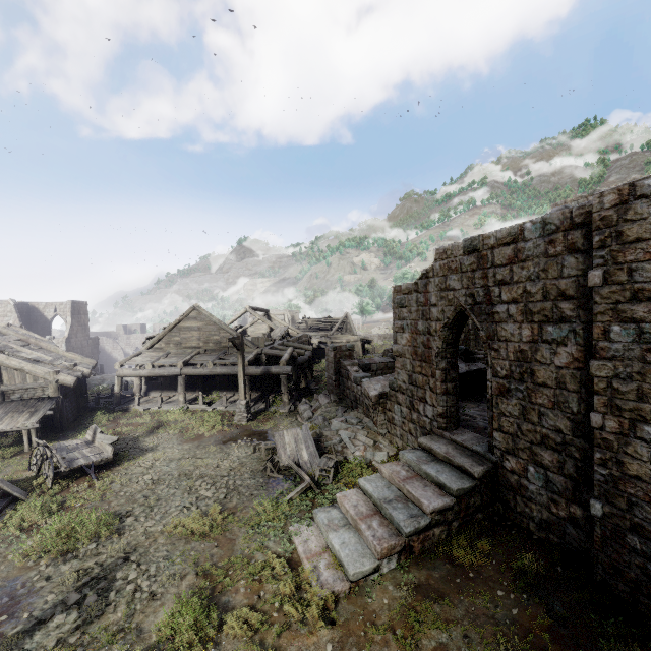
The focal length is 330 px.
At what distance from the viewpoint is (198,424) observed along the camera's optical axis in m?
17.1

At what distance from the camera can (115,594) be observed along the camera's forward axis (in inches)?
274

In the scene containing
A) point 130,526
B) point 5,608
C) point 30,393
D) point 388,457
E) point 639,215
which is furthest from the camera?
point 30,393

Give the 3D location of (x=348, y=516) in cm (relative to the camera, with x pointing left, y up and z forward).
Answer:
(-61, -511, 872)

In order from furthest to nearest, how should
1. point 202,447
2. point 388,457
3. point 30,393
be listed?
point 30,393 → point 202,447 → point 388,457

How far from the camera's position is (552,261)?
275 inches

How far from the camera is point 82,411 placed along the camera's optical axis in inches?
792

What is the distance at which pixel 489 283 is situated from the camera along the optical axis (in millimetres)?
8531

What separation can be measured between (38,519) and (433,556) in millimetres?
10967

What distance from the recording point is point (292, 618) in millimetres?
6480

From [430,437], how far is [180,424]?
13.0m

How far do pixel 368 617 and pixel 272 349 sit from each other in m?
18.4

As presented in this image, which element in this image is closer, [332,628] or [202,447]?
[332,628]

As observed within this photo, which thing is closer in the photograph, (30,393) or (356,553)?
(356,553)

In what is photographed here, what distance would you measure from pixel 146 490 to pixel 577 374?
42.4 ft

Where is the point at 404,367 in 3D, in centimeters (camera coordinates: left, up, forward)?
(-298, -160, 1232)

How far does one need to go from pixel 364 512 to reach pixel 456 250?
25.3ft

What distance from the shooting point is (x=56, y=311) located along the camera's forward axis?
124 feet

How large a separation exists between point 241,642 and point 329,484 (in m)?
5.21

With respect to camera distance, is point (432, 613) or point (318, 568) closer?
point (432, 613)

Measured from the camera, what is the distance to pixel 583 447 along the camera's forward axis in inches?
261

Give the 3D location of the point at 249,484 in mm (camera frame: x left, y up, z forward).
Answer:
(2616, -5494, 11234)

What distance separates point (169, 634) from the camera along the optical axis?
600 cm
